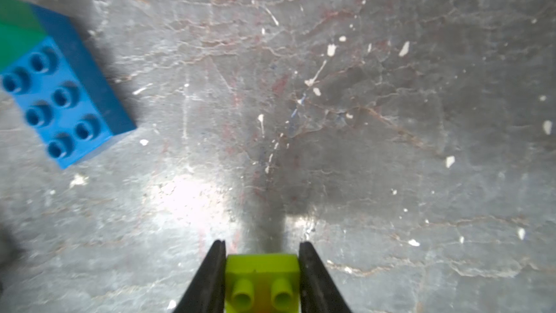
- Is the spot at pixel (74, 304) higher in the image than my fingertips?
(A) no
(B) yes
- A
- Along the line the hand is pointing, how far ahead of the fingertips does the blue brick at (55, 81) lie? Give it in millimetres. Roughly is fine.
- 32 mm
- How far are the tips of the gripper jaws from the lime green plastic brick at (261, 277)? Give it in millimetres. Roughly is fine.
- 15 mm
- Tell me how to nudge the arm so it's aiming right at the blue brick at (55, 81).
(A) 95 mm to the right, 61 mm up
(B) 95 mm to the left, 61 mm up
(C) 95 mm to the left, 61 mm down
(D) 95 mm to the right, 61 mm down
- B
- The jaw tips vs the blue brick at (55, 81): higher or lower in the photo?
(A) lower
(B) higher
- A
